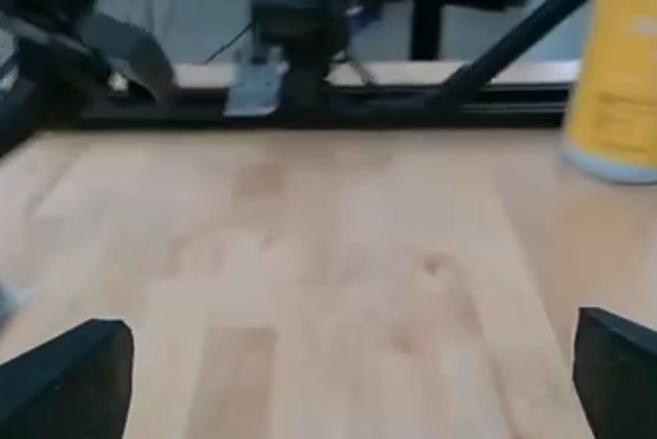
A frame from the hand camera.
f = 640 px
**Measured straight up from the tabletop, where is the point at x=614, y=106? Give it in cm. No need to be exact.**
about 7 centimeters

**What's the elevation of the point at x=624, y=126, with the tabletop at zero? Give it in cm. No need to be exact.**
about 5 centimeters

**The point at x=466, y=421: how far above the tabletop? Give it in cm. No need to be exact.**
about 0 centimeters

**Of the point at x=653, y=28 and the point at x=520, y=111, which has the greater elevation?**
the point at x=653, y=28

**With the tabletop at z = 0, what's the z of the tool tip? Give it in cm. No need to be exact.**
about 24 centimeters

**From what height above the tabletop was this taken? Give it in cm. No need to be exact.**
about 32 centimeters

